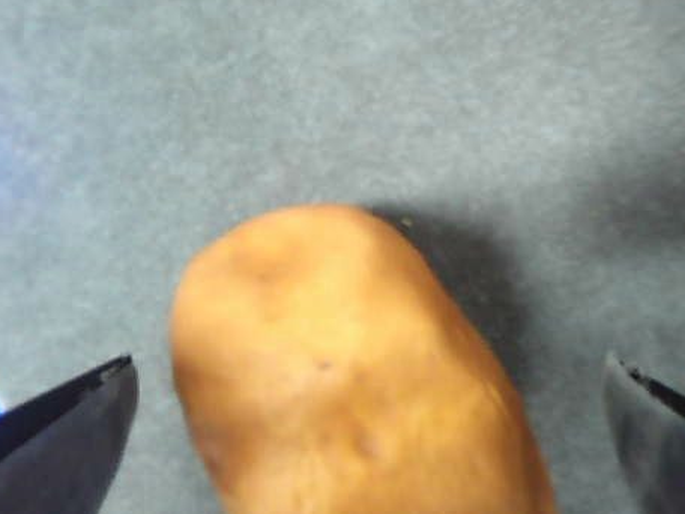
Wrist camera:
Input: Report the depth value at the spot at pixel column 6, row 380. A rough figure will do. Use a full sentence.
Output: The range from the camera to the spot at pixel column 6, row 380 is 7 inches.
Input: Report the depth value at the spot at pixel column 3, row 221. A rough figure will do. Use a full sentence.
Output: The range from the camera to the spot at pixel column 3, row 221 is 6 inches.
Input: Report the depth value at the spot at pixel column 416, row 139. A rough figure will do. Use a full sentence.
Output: The range from the camera to the spot at pixel column 416, row 139 is 6 inches.
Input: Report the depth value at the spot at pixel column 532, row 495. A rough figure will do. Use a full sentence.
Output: The range from the camera to the spot at pixel column 532, row 495 is 4 inches.
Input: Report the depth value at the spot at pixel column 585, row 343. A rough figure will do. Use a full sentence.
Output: The range from the camera to the spot at pixel column 585, row 343 is 6 inches.
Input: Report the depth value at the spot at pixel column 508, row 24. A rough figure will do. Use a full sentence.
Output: The range from the camera to the spot at pixel column 508, row 24 is 6 inches.
